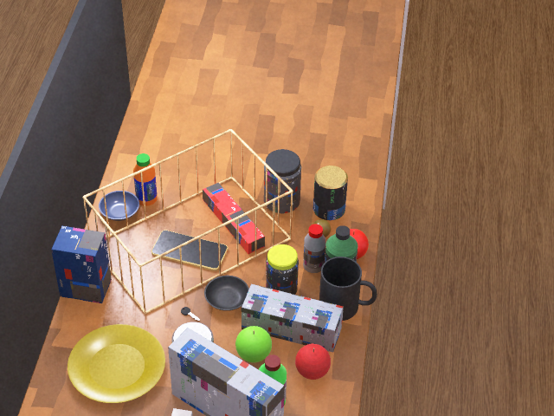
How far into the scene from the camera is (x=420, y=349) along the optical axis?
135.48 inches

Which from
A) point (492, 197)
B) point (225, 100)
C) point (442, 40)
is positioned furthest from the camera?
point (442, 40)

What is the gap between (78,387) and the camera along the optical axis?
7.516 feet

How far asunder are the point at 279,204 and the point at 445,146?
63.69 inches

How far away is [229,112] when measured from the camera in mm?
2894

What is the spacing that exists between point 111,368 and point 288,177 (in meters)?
0.581

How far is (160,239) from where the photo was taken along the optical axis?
2.580m

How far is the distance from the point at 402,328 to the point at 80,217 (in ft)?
3.352

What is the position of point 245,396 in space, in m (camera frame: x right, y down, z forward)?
(-0.058, 0.345, 2.123)

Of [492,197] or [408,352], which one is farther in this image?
[492,197]

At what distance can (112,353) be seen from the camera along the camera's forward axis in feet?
7.761

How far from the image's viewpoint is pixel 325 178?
2.576 metres

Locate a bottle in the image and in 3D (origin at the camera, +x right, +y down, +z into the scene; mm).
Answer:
(146, 180), at (-293, -61, 2606)

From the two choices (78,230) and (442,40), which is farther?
(442,40)

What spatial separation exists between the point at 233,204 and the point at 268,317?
1.172ft

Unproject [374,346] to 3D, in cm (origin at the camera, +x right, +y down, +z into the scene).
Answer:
(29.0, 41.1, 344.8)

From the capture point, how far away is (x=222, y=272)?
8.261 feet

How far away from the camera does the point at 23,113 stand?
13.614 feet
